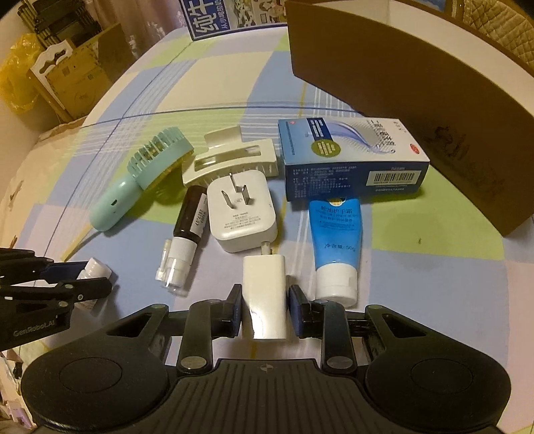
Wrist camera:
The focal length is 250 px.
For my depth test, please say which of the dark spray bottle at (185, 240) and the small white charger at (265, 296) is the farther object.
The farther one is the dark spray bottle.
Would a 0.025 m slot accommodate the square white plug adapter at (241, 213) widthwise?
No.
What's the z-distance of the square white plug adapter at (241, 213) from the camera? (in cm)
The camera is 18.1 cm from the square white plug adapter at (241, 213).
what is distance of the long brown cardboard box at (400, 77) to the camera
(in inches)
Its depth is about 6.9 in.
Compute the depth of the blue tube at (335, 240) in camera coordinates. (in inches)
About 6.7 in from the camera.
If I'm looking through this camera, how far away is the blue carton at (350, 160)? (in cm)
Approximately 16.6 cm.
